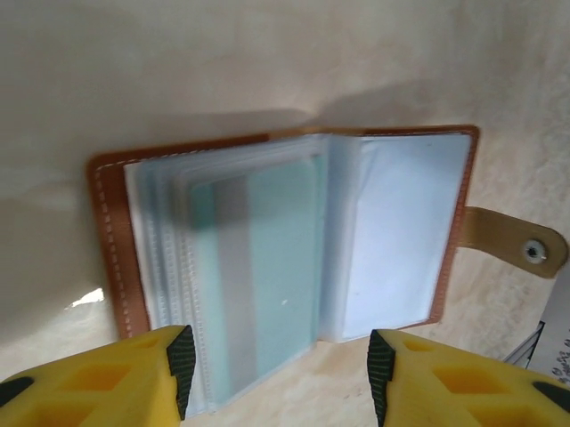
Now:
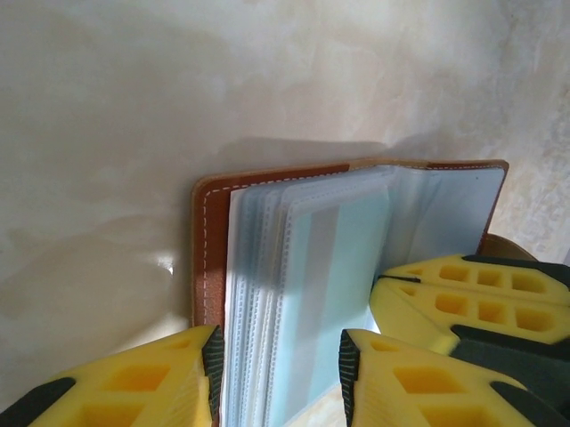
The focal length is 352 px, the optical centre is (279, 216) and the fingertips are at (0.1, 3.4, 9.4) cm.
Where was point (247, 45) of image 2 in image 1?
[158, 18]
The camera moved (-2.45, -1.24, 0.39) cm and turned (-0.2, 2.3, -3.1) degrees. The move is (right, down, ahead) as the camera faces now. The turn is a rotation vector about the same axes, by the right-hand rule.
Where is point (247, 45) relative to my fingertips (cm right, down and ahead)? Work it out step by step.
Same point in image 1: (158, 18)
Lens distortion: small
With the camera's turn undone = (158, 18) rotated by (0.2, -2.3, 3.1) degrees = (153, 7)
Shift in x = 153 - 247 = -94 px
Pixels from centre = 153 - 279 = -126 px
Depth = (focal length * move right - pixels from centre * move ahead) / shift = (352 * (-2.45) - (-126) * 0.39) / (-94) = (-862.4 - (-49.14)) / (-94) = -813.26 / (-94) = 8.7 cm
Right of the camera = (x - centre x) * depth / focal length = (247 - 279) * 8.7 / 352 = -0.8 cm
Down from the camera = (y - centre y) * depth / focal length = (45 - 216) * 8.7 / 352 = -4.2 cm
From the fingertips = (right, down, depth) - fingertips = (-0.8, -4.2, 8.7) - (0.1, 3.4, 9.4) = (-0.9, -7.6, -0.7) cm
Would the fingertips close on that exact spot? no
